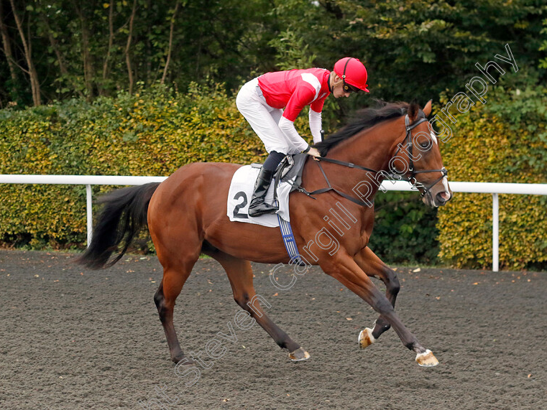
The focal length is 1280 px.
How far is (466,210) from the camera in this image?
15.3m

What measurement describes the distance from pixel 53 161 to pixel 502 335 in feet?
31.0

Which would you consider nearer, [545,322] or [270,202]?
[270,202]

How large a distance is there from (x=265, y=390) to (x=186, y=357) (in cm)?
130

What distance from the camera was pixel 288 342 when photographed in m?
8.81

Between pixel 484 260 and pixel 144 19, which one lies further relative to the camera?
pixel 144 19

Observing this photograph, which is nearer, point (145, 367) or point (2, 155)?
point (145, 367)

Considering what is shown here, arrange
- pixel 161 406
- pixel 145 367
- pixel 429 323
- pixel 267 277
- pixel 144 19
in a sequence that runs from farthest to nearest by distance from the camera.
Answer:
pixel 144 19 → pixel 267 277 → pixel 429 323 → pixel 145 367 → pixel 161 406

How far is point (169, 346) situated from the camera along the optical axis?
8.88 metres

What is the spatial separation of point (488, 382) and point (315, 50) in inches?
461

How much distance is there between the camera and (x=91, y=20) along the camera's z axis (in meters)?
24.4

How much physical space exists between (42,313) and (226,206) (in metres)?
2.86

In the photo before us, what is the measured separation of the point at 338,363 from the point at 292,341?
41 cm

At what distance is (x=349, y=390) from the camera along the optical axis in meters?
7.56

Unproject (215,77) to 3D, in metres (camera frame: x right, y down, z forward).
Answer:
(-1.19, -2.64, 26.68)

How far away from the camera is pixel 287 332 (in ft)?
33.2

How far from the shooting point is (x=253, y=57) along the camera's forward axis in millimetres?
25753

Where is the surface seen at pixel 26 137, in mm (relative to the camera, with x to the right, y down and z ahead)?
(-3445, -944, 17974)

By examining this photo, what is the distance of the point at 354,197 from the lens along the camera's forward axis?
8.26 metres

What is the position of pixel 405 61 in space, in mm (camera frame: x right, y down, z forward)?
(1811, -1968, 17583)

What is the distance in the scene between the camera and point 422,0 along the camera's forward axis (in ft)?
53.9

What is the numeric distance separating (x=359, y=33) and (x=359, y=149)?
9631 millimetres

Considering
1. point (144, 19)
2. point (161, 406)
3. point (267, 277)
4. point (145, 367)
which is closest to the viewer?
point (161, 406)
